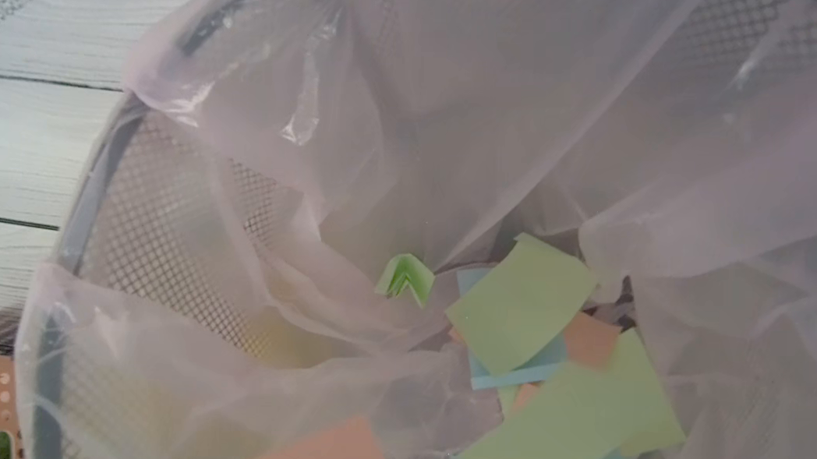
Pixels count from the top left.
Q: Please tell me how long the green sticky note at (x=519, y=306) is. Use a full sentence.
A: The longest visible dimension of the green sticky note at (x=519, y=306) is 7.3 centimetres.
